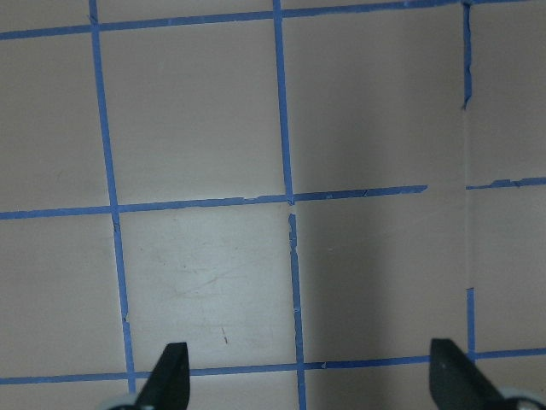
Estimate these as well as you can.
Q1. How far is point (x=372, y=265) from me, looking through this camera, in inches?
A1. 21 in.

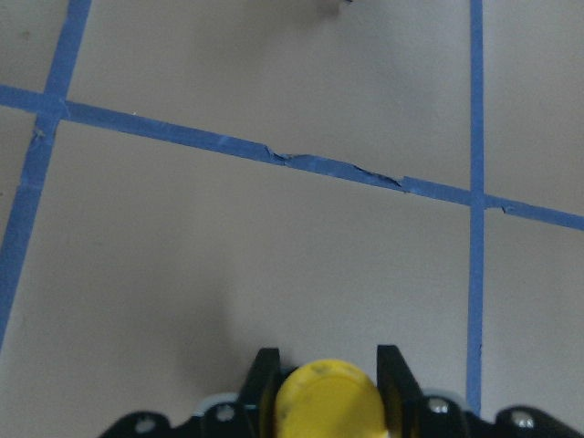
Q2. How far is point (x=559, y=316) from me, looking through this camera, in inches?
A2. 10 in.

